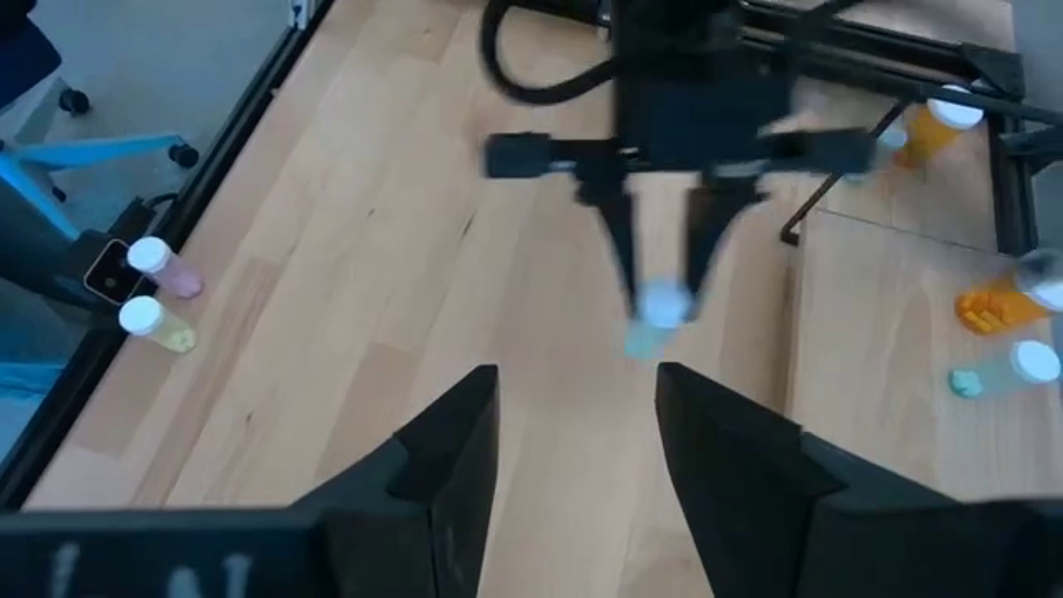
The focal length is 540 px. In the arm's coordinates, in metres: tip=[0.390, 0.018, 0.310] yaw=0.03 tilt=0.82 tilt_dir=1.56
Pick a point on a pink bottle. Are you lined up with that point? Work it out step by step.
Pink bottle: pixel (153, 258)
Where the gripper would land if lowered vertically: (525, 505)
Error right in the picture ≈ -0.281 m
Error up in the picture ≈ 0.162 m
Picture right, in the arm's axes = (cos(yaw), sin(yaw)) = (cos(0.03), sin(0.03)) = (1.000, 0.030)
Picture up, in the arm's axes = (-sin(yaw), cos(yaw)) = (-0.030, 1.000)
Move = error right × picture right + error up × picture up = -0.281 × (1.000, 0.030) + 0.162 × (-0.030, 1.000) = (-0.286, 0.154) m
Goal = tip + move = (0.390, 0.018) + (-0.286, 0.154) = (0.104, 0.172) m
Distance to move = √((-0.286)² + 0.154²) = 0.325 m
Lined up (within 0.02 m)? 0.325 ≥ 0.02, so no
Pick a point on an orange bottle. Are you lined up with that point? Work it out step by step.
Orange bottle: pixel (1017, 299)
Where the gripper would land if lowered vertically: (525, 505)
Error right in the picture ≈ 0.343 m
Error up in the picture ≈ 0.129 m
Picture right, in the arm's axes = (cos(yaw), sin(yaw)) = (cos(0.03), sin(0.03)) = (1.000, 0.030)
Picture up, in the arm's axes = (-sin(yaw), cos(yaw)) = (-0.030, 1.000)
Move = error right × picture right + error up × picture up = 0.343 × (1.000, 0.030) + 0.129 × (-0.030, 1.000) = (0.339, 0.139) m
Goal = tip + move = (0.390, 0.018) + (0.339, 0.139) = (0.729, 0.157) m
Distance to move = √(0.339² + 0.139²) = 0.366 m
Lined up (within 0.02 m)? 0.366 ≥ 0.02, so no
